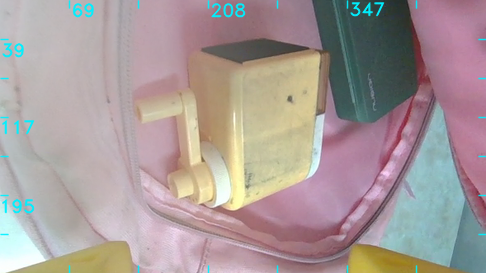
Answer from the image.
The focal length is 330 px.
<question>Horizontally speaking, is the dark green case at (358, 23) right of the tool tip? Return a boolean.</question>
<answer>True</answer>
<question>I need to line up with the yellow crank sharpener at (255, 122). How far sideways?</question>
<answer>0.3 inches to the right.</answer>
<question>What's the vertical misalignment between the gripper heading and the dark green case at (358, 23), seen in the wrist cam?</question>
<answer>1.9 inches up.</answer>
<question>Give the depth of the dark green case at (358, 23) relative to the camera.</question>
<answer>Approx. 8.2 inches.</answer>
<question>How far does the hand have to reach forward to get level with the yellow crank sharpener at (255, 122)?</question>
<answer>Approx. 2.9 inches.</answer>
